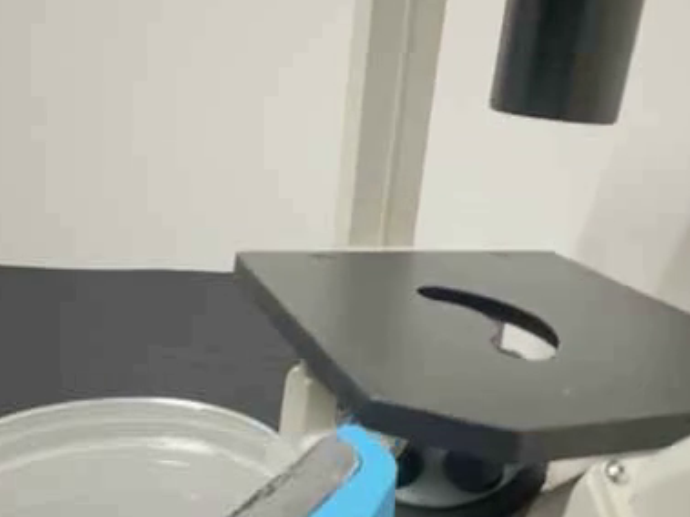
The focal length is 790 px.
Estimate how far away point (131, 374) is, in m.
0.80
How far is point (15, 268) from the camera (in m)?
1.08
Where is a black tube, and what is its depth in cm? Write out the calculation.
Pixel: (574, 22)
Edge pixels: (505, 13), (636, 34)
Size in the image = sqrt((636 - 505)^2 + (34 - 13)^2) = 133 px
Real size ≈ 4.8 cm
Distance from the camera = focal length * real size / size in the image = 790 * 4.8 / 133 = 28.5 cm
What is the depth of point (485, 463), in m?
0.34
